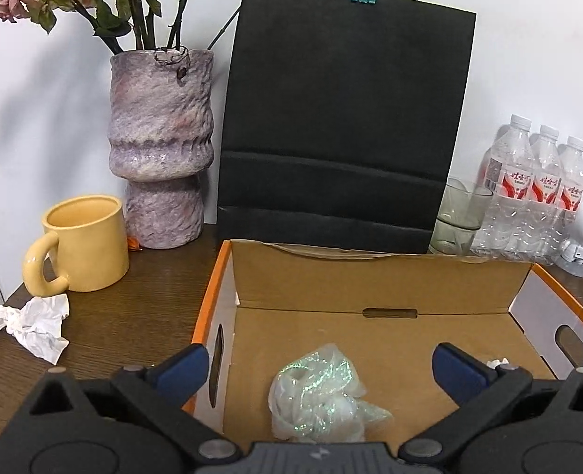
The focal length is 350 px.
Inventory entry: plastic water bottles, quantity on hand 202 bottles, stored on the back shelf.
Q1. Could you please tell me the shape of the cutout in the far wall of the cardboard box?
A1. A long, rounded slot

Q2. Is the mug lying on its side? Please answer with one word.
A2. No

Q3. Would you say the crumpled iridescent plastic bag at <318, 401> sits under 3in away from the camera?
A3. no

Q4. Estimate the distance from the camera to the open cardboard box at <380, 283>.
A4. 12.9in

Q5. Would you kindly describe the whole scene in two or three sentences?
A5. An open cardboard box with a crumpled, shimmery plastic bag inside sits on a dark wooden surface, with a black gripper in the foreground. A yellow mug, a crumpled white tissue and a rough-textured vase of flowers are on the left. A large black bag-like item stands behind the box, with glassware and clear plastic bottles on the right.

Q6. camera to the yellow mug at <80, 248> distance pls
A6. 12.1in

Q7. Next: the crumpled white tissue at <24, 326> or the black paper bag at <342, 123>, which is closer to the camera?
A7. the crumpled white tissue

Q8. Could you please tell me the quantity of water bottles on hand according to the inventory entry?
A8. 202 bottles

